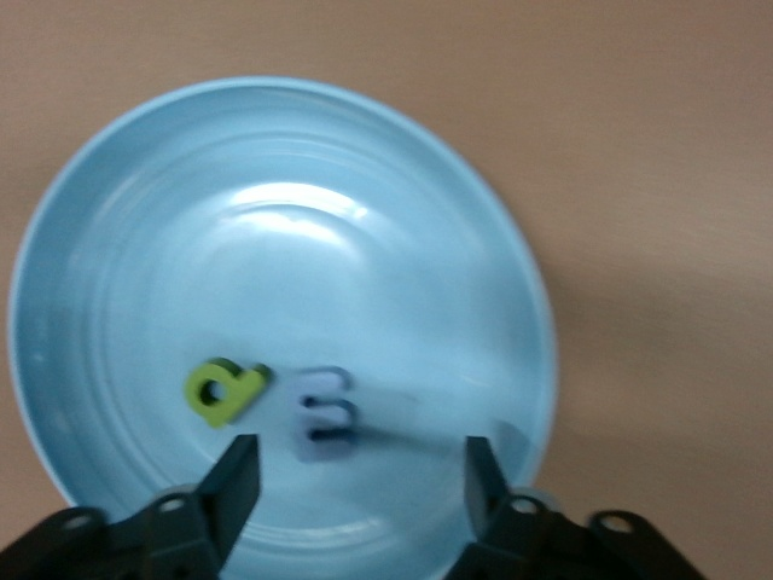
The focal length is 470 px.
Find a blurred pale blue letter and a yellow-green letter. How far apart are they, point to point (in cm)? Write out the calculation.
Blurred pale blue letter: pixel (325, 417), depth ≈ 18.0 cm
Yellow-green letter: pixel (224, 390), depth ≈ 19.0 cm
Difference across the image ≈ 4.3 cm
Depth difference = 19.0 - 18.0 = 1.0 cm
Straight-line distance = sqrt(difference across the image^2 + depth difference^2) = sqrt(4.3^2 + 1.0^2) = 4.4 cm
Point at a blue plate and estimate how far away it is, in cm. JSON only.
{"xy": [303, 218], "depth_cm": 17.9}
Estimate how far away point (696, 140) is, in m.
0.16
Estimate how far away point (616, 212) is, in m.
0.17
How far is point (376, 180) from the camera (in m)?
0.17
